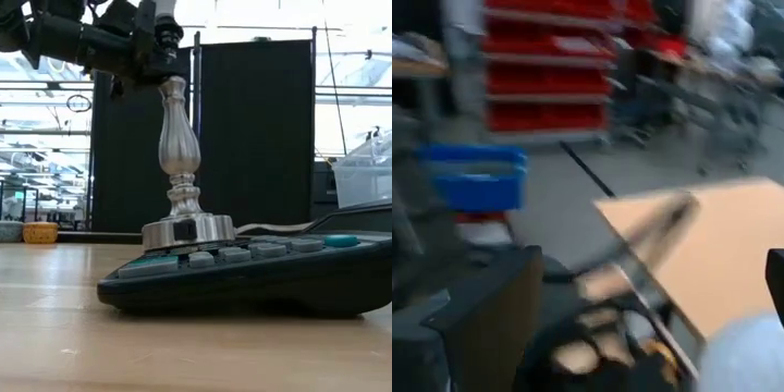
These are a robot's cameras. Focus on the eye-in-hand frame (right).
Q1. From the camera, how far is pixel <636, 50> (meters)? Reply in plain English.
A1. Around 3.90 m.

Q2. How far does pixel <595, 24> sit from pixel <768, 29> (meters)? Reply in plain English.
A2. About 3.79 m, straight-line.

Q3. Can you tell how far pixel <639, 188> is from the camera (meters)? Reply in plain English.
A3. It's about 3.02 m away.

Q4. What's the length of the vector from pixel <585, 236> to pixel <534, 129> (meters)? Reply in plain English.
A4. Around 1.45 m.

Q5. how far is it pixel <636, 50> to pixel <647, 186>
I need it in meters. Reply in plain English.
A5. approx 1.75 m

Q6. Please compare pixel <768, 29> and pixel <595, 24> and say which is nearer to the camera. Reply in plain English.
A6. Pixel <595, 24> is closer.

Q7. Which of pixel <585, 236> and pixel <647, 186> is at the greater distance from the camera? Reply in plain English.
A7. Pixel <647, 186>.

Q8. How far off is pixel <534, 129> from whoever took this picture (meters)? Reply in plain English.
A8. Estimated at 3.37 m.

